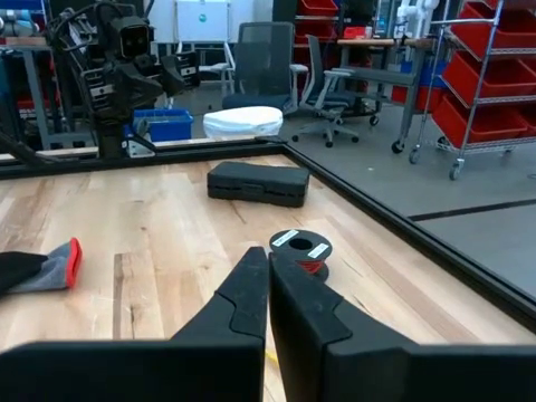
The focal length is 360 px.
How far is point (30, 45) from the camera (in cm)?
214.4
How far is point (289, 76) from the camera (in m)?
2.954
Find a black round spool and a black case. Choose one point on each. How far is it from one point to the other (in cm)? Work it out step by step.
Black round spool: pixel (303, 245), depth ~ 40.0 cm
Black case: pixel (273, 184), depth ~ 55.6 cm
Offset in the image plane ~ 7.7 cm
Depth offset = 55.6 - 40.0 = 15.6 cm
Total distance = sqrt(offset in the image plane**2 + depth offset**2) = sqrt(7.7**2 + 15.6**2) = 17.4 cm
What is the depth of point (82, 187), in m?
0.637
